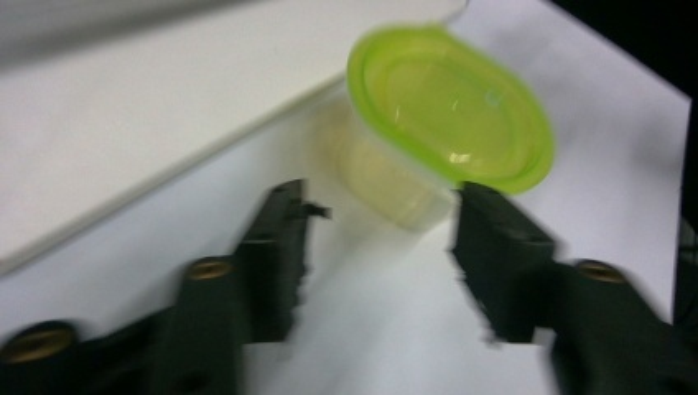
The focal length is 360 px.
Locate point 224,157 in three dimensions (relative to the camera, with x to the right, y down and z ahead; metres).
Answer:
(-0.063, -0.021, 0.182)

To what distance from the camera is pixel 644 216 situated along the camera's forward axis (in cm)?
26.7

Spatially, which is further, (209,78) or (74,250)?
(209,78)

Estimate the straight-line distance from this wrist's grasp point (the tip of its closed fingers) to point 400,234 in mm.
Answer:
79

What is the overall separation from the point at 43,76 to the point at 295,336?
16.1 cm

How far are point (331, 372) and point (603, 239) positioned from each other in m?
0.206

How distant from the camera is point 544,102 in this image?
0.315 m

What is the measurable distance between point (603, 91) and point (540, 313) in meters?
0.388

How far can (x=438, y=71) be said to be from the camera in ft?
0.597

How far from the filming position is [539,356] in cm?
17.5

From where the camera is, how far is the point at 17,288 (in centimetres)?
12.5

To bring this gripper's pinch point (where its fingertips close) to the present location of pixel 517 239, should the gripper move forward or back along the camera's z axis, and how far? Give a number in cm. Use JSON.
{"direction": "back", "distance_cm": 3.9}

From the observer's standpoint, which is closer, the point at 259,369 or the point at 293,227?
the point at 293,227

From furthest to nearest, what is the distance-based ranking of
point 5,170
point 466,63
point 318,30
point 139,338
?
point 318,30 > point 466,63 > point 5,170 > point 139,338

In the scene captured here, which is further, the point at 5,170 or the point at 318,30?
the point at 318,30

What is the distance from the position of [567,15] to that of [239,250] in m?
0.550

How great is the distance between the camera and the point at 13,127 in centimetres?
14.3

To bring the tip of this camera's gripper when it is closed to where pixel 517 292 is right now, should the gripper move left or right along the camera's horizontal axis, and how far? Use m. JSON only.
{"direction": "right", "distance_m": 0.026}

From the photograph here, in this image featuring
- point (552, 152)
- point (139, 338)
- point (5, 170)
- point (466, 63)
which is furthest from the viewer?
point (466, 63)

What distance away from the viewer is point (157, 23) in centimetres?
20.0

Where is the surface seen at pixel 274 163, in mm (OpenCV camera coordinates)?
(-40, -18, 189)

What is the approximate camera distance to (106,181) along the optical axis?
0.143 meters

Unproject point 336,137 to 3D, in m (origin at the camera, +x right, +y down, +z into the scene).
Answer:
(-0.008, -0.036, 0.214)

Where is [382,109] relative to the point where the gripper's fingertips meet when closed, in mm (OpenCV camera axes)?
(5, -45, 38)

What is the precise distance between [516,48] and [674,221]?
207mm

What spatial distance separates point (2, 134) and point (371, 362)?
0.174 metres

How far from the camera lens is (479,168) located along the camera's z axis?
15.0 centimetres
